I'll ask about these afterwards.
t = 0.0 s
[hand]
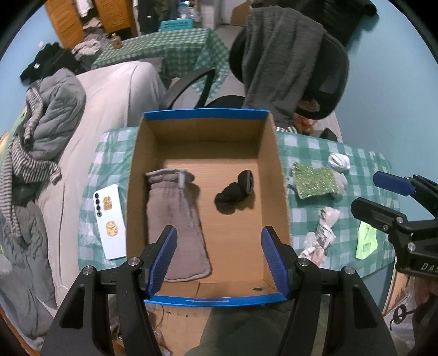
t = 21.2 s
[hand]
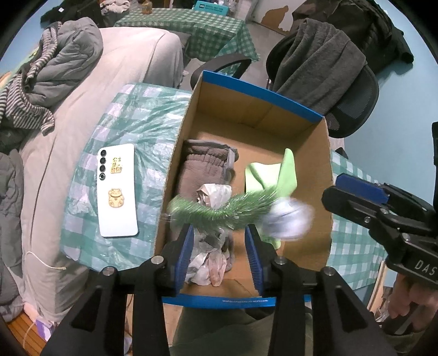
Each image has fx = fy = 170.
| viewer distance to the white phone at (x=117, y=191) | 248 mm |
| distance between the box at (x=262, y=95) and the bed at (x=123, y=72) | 724 mm |
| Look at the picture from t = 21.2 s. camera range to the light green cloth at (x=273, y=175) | 275 mm |
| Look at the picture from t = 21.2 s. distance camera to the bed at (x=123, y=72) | 562 mm |
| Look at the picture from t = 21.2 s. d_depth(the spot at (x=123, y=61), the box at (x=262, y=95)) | 334 mm |
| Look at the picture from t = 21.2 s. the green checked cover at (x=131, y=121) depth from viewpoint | 282 mm |
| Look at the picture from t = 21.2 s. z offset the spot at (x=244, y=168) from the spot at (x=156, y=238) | 157 mm |
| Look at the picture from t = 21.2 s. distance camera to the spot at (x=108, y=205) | 240 mm |
